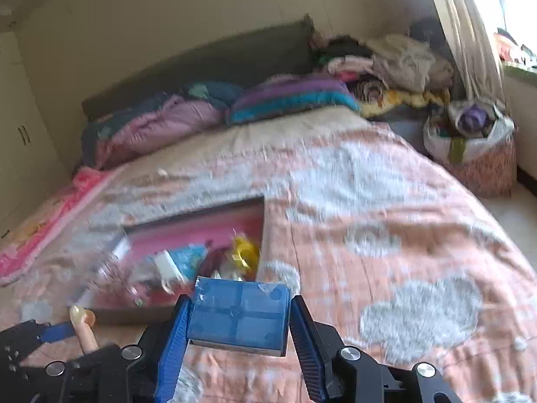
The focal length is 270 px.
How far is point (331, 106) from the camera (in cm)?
106.7
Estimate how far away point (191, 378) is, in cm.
24.0
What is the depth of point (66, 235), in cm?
71.9
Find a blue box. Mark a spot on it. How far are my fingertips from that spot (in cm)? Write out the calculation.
Where the fingertips would meet: pixel (243, 309), depth ≈ 12.9 cm
Blue box: pixel (234, 315), depth ≈ 11.1 cm
Forward = object depth - fingertip depth = 11.1 - 12.9 = -1.8 cm
Right of the fingertips ≈ -0.4 cm
Down from the fingertips ≈ -0.3 cm
Distance = √(forward² + right² + down²) = √((-1.8)² + (-0.4)² + (-0.3)²) = 1.9 cm
